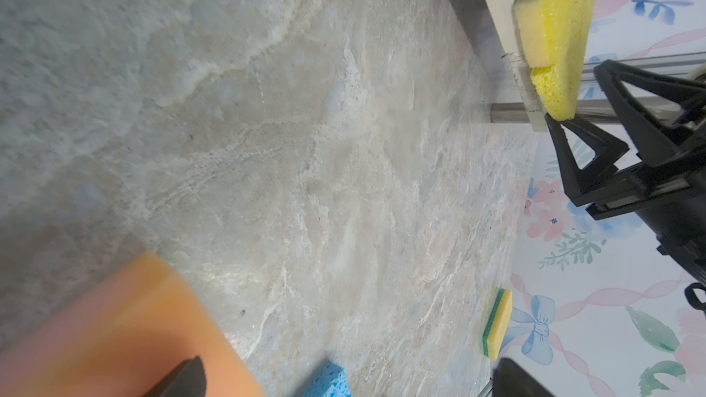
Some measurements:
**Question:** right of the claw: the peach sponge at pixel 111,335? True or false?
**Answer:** false

